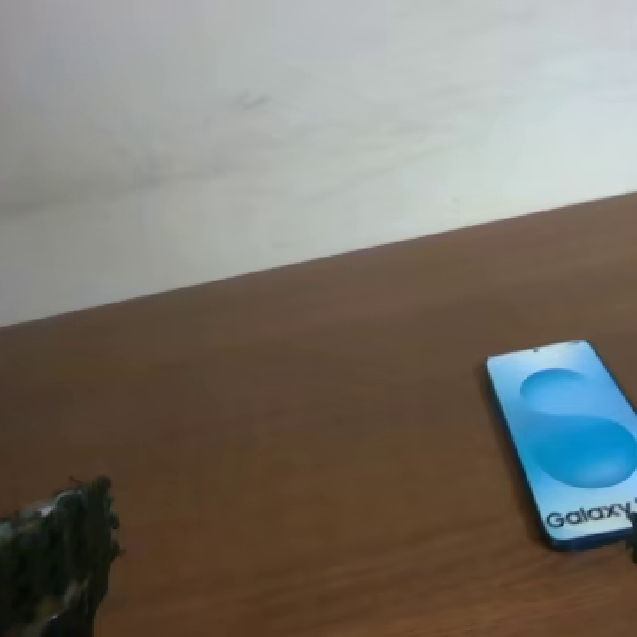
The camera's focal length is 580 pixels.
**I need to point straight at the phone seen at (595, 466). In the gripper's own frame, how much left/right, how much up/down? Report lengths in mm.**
112 right and 133 down

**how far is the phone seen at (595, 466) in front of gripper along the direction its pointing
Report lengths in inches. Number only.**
6.7

